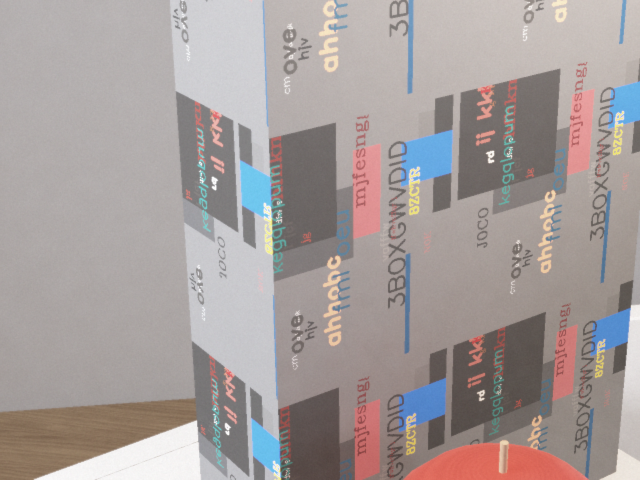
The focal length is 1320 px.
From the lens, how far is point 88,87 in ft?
9.585

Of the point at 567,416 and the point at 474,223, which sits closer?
the point at 474,223

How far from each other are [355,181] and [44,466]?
2.737 metres

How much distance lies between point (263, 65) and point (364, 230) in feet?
0.223

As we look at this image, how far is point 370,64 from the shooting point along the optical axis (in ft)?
1.282

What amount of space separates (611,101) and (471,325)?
91 mm

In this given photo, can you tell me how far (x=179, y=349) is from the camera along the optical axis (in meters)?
3.213

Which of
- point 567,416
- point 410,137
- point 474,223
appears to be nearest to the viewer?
point 410,137

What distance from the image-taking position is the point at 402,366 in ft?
1.448

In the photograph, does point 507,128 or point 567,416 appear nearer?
point 507,128

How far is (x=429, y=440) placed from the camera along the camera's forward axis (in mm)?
461

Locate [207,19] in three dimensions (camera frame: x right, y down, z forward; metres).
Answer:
(-0.033, -0.065, 0.392)

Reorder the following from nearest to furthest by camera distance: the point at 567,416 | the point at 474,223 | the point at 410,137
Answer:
1. the point at 410,137
2. the point at 474,223
3. the point at 567,416

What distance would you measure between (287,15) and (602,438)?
238mm

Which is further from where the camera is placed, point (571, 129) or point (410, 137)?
point (571, 129)

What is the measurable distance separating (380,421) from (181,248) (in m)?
2.683

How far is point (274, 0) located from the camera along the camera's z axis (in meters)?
0.364

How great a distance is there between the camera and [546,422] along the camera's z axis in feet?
1.625

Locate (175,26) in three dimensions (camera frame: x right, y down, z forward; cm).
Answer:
(-4.5, -6.6, 41.0)

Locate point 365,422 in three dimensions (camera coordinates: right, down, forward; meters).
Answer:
(0.015, 0.061, 0.440)

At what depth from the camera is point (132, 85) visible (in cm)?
293.1

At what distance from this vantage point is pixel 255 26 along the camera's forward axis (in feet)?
1.213

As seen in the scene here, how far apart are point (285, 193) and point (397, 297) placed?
63 mm
